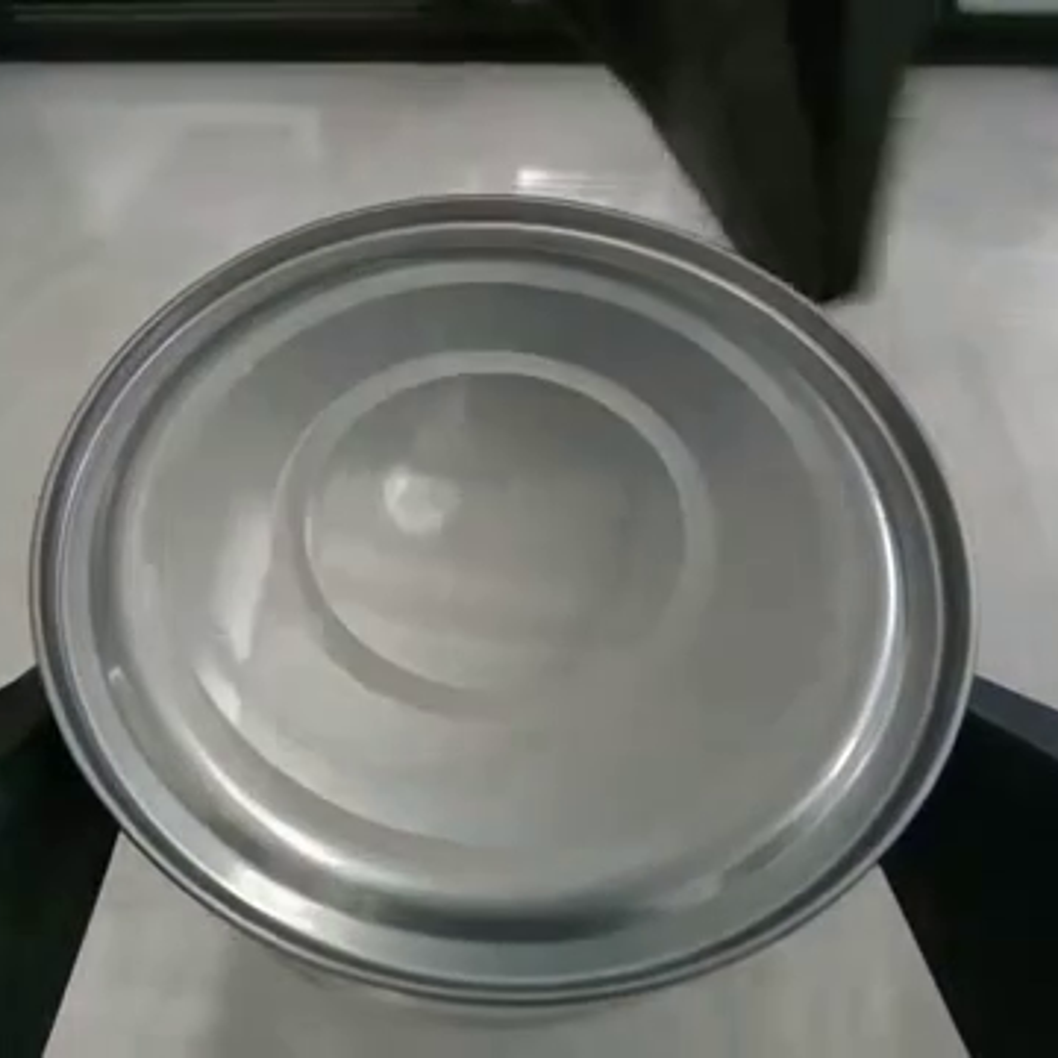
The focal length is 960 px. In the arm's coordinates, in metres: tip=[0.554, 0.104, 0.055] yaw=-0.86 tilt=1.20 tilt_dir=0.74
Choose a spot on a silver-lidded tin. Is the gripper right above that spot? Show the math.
Silver-lidded tin: pixel (492, 592)
Where the gripper would land: (503, 689)
Error right in the image: about -0.002 m
Error up in the image: about -0.005 m, ignoring height (the point only appears above the landing spot because of the viewpoint)
Image right, in the arm's axes = (cos(yaw), sin(yaw)) = (cos(-0.86), sin(-0.86)) = (0.652, -0.758)
Image up, in the arm's axes = (-sin(yaw), cos(yaw)) = (0.758, 0.652)
Move = error right * image right + error up * image up = -0.002 * (0.652, -0.758) + (-0.005) * (0.758, 0.652) = (-0.005, -0.002) m
New position = tip + move = (0.554, 0.104) + (-0.005, -0.002) = (0.549, 0.102) m
Length of the move = sqrt((-0.005)^2 + (-0.002)^2) = 0.005 m
Lined up (within 0.02 m)? 0.005 < 0.02, so yes
